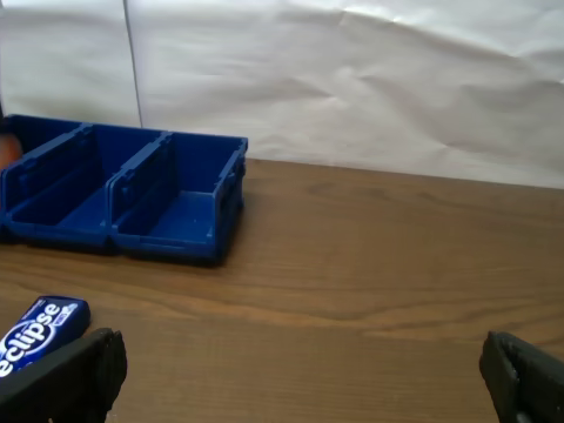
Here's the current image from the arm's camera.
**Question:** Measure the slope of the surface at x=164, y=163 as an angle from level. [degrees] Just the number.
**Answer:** 90

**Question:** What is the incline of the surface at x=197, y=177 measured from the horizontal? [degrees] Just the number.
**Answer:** 86

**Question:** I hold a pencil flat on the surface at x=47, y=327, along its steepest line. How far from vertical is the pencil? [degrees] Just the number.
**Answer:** 87

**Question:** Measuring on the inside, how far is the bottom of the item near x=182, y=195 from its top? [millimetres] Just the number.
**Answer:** 79

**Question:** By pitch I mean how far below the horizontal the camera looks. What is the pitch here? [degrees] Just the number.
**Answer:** 30

